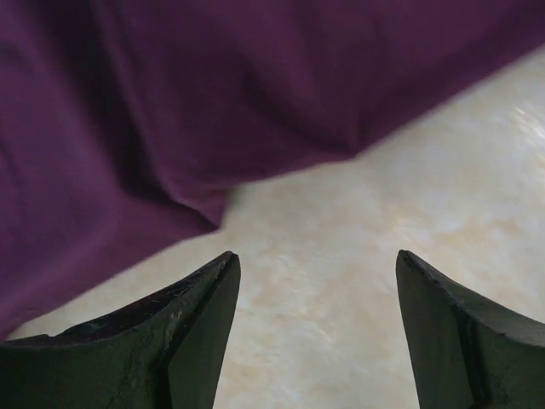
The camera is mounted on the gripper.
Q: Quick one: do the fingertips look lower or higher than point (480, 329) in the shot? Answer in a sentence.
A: In the shot, the fingertips appear higher than point (480, 329).
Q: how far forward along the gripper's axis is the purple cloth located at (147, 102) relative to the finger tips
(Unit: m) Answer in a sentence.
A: Projected onto the approach axis, the distance from the fingertips to the purple cloth comes to 0.112 m.
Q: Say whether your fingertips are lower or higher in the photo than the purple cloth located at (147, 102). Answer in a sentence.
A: In the photo, the fingertips appear lower than the purple cloth located at (147, 102).
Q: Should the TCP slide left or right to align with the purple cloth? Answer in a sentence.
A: Relative to my fingers, the purple cloth is on my left.
